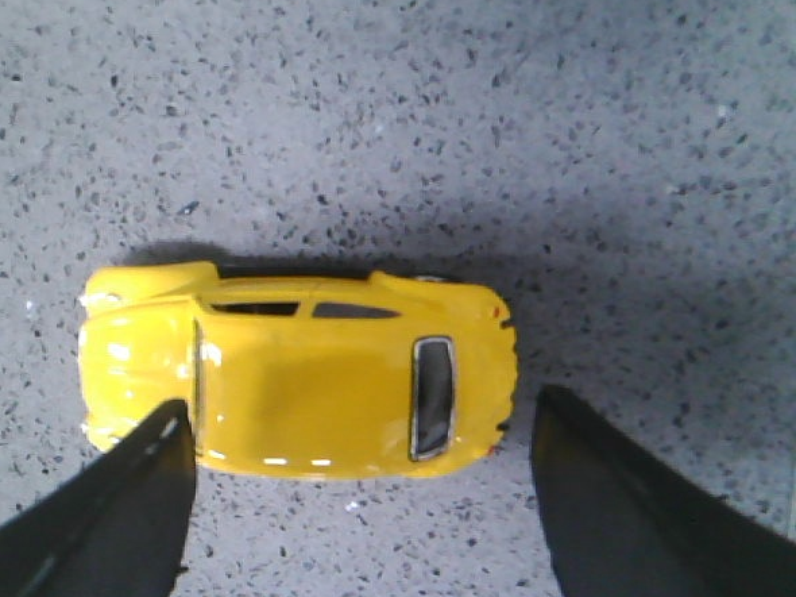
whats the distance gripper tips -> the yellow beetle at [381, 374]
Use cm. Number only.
2.2
